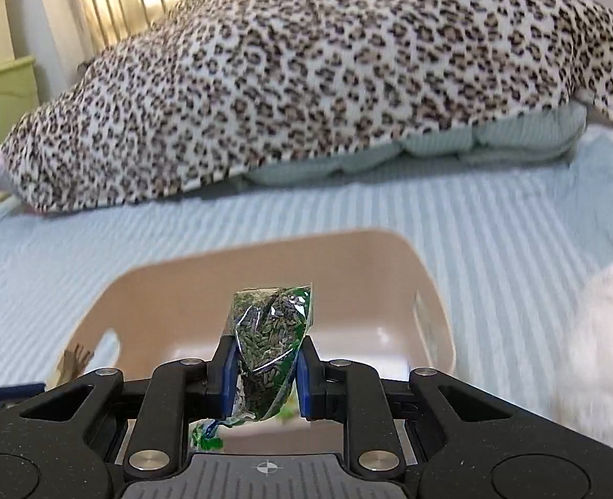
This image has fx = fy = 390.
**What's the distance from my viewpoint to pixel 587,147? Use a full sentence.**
Relative to the camera, pixel 587,147 sits at a depth of 56.4 cm.

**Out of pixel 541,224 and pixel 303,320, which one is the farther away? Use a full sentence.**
Comparing pixel 303,320 and pixel 541,224, the more distant object is pixel 541,224.

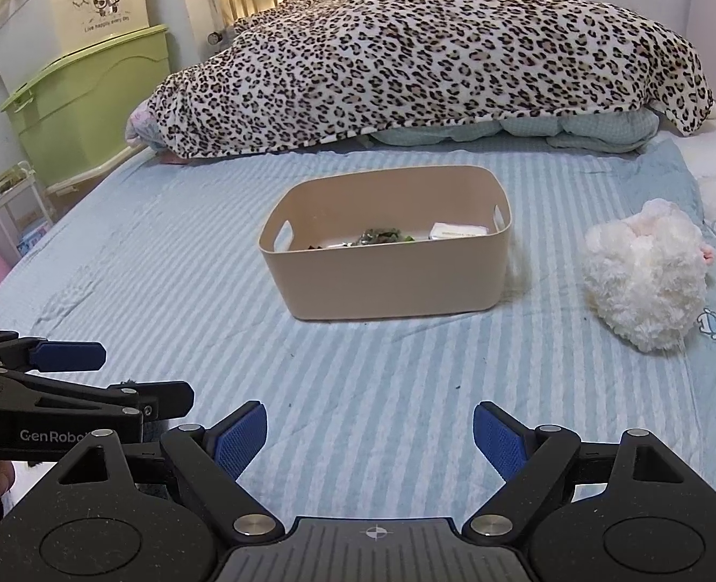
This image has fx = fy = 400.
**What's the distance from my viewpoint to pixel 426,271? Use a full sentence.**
Relative to the camera, pixel 426,271 sits at a depth of 43.1 cm.

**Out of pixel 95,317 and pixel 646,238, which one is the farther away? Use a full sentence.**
Comparing pixel 646,238 and pixel 95,317, the more distant object is pixel 95,317.

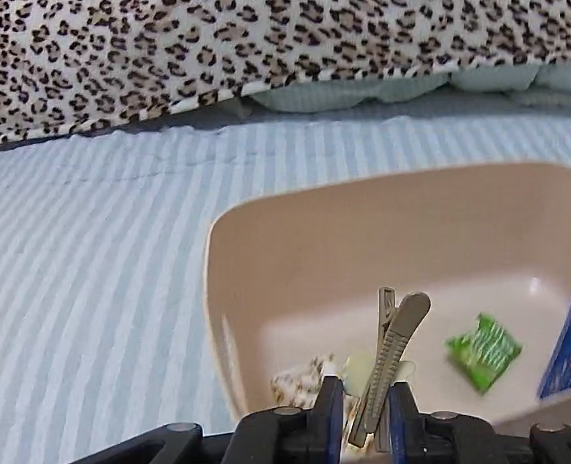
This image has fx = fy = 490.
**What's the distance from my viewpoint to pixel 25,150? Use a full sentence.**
Relative to the camera, pixel 25,150 sits at a depth of 66.4 cm.

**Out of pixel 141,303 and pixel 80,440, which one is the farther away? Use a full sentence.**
Comparing pixel 80,440 and pixel 141,303, the more distant object is pixel 141,303.

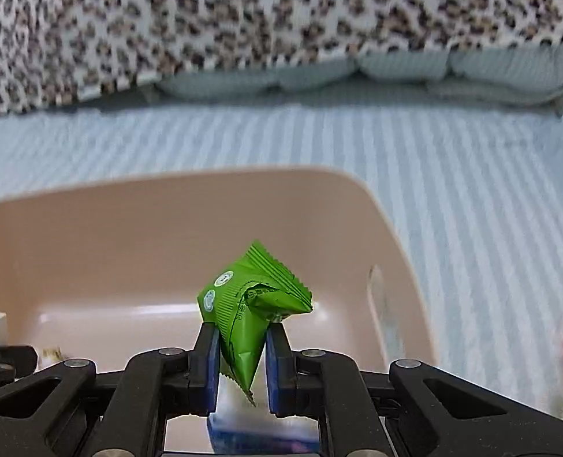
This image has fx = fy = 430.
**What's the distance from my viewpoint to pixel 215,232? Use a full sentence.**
Relative to the camera, pixel 215,232 sits at a depth of 30.3 cm.

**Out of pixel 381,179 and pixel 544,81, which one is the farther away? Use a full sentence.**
Comparing pixel 544,81 and pixel 381,179, the more distant object is pixel 544,81.

